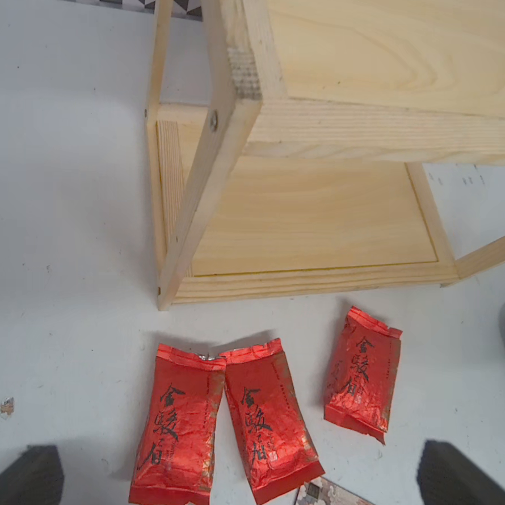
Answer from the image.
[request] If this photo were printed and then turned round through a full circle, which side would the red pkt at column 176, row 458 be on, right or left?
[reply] left
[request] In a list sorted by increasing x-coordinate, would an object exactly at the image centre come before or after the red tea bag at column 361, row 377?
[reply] before
